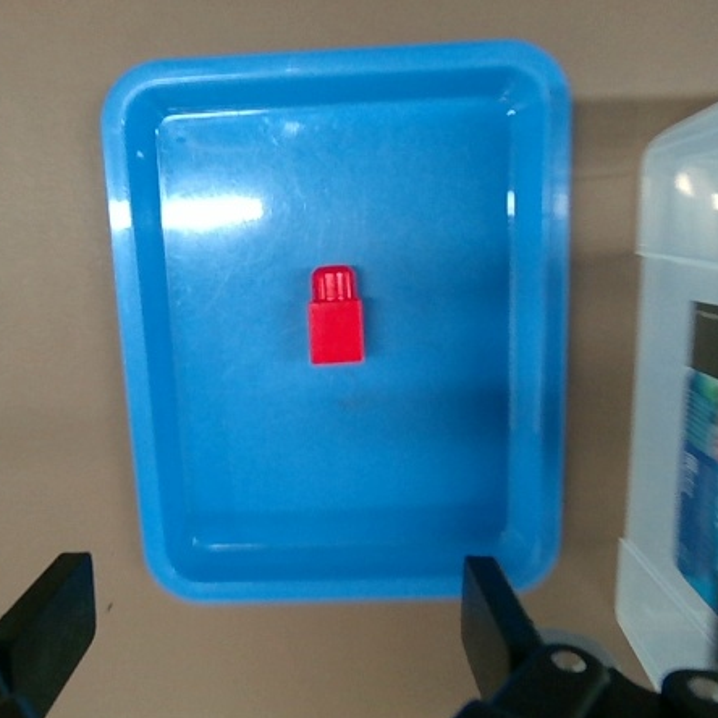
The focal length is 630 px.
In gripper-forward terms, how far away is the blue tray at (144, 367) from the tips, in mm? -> 224
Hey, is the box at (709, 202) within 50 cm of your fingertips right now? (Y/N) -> Y.
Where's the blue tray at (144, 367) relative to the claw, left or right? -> left
